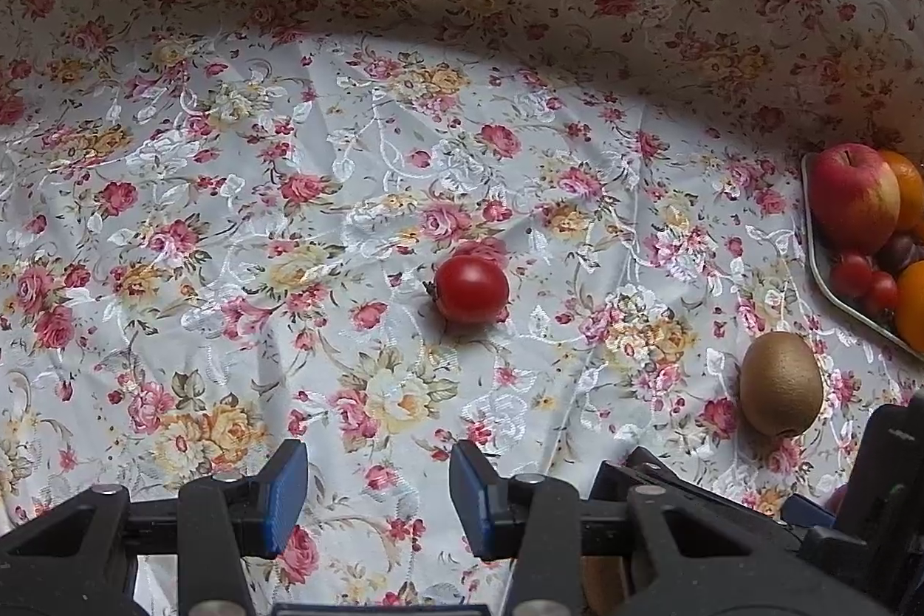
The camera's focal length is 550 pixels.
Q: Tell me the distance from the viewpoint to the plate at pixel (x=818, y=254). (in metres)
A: Somewhere near 0.291 m.
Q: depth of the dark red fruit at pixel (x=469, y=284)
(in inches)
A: Depth: 9.9 in.
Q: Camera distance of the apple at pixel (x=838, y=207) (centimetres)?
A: It's roughly 26.5 cm from the lens.
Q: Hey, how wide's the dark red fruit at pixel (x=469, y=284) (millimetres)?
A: Roughly 36 mm.
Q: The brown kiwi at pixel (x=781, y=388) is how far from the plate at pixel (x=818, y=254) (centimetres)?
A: 14.8 cm or so.
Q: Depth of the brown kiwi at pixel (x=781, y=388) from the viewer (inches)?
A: That's 8.7 in.
